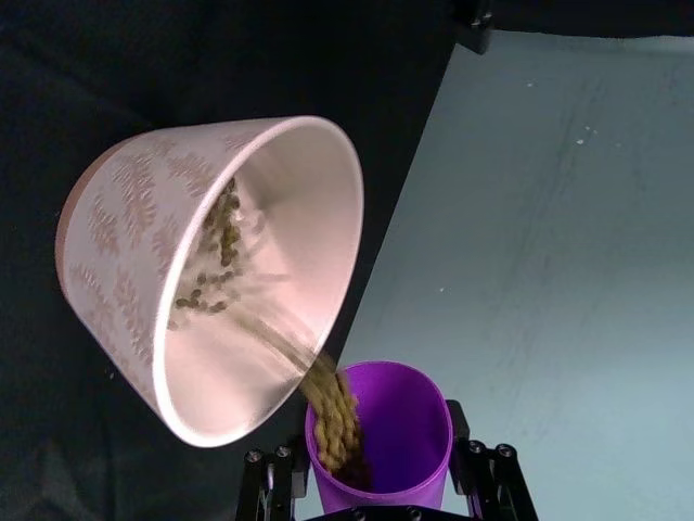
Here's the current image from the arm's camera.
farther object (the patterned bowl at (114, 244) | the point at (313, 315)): the point at (313, 315)
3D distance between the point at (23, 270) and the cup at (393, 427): 15.0 cm
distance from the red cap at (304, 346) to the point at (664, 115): can't see any red cap
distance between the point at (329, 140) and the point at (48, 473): 19.7 cm
